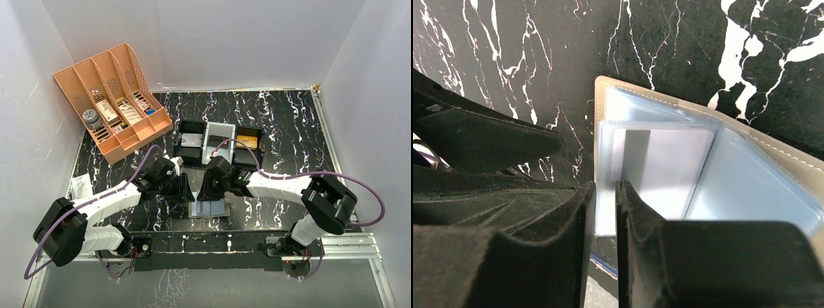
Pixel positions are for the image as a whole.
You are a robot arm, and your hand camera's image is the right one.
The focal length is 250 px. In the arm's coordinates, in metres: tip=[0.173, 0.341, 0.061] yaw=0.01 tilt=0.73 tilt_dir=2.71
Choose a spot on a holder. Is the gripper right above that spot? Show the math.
Holder: at (670, 167)
Where the gripper would land: (607, 182)
Gap right in the picture ~ 0.026 m
Gap up in the picture ~ 0.008 m
Picture right, in the arm's axes = (cos(yaw), sin(yaw)) = (cos(0.01), sin(0.01)) = (1.000, 0.010)
Picture up, in the arm's axes = (-sin(yaw), cos(yaw)) = (-0.010, 1.000)
Move = gap right * picture right + gap up * picture up = 0.026 * (1.000, 0.010) + 0.008 * (-0.010, 1.000) = (0.026, 0.008) m
Target = tip + move = (0.173, 0.341) + (0.026, 0.008) = (0.199, 0.349) m
Distance to move = sqrt(0.026**2 + 0.008**2) = 0.027 m
Lined up (within 0.02 m)? 0.027 >= 0.02, so no
